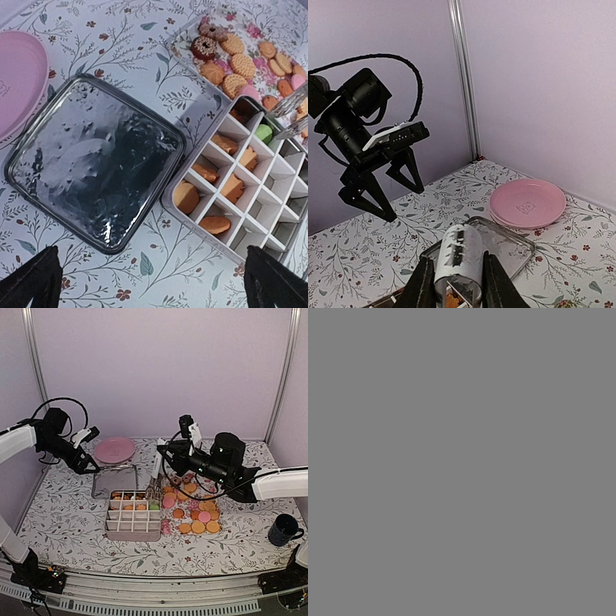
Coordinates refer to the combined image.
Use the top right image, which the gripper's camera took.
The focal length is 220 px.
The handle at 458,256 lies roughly 0.022 m from the fingertips.
